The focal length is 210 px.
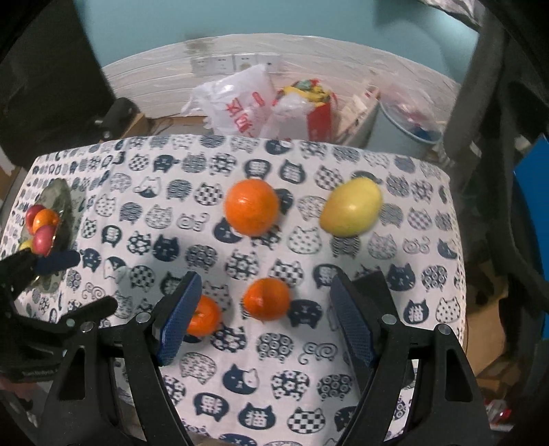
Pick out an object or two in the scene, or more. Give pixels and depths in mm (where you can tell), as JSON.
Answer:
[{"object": "plate", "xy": [64, 199]}, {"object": "bag", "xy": [240, 98], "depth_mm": 604}]

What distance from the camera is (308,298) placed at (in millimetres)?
228

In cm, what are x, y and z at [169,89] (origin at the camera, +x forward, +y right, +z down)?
(72.5, -42.1, -58.2)

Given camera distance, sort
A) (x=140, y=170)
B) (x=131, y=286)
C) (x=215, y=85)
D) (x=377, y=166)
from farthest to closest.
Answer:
(x=215, y=85) > (x=140, y=170) > (x=377, y=166) > (x=131, y=286)

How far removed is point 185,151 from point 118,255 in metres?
0.187

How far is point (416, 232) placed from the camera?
9.41 inches

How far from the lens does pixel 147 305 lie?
225 millimetres

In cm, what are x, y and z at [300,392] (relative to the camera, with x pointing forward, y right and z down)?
(17.3, 3.8, 18.6)

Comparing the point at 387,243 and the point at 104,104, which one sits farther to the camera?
the point at 104,104

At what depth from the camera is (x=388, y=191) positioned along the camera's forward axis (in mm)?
263

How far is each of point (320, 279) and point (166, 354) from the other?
0.203 meters

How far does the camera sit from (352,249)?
24.7 cm

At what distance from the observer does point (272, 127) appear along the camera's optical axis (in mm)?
725

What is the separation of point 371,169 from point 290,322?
0.756 feet

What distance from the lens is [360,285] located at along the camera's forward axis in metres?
0.221

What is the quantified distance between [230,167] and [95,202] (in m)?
0.235

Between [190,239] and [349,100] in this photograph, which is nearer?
[190,239]

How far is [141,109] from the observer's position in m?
0.832
